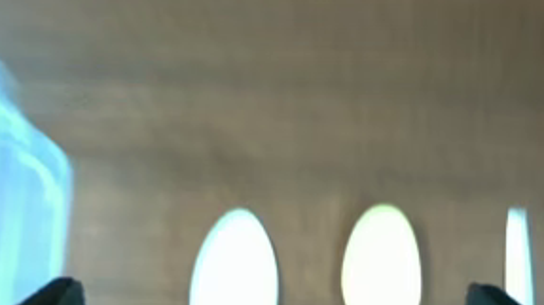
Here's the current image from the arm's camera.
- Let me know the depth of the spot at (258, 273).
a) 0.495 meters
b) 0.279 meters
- b) 0.279 meters
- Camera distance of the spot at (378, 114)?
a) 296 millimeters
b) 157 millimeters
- a) 296 millimeters
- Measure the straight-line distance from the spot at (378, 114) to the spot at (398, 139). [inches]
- 0.6 inches
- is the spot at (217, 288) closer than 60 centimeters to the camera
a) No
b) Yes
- b) Yes
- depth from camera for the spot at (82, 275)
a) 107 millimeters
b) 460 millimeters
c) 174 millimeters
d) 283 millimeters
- d) 283 millimeters
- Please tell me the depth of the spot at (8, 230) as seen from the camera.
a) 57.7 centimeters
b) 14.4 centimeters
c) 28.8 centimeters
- c) 28.8 centimeters
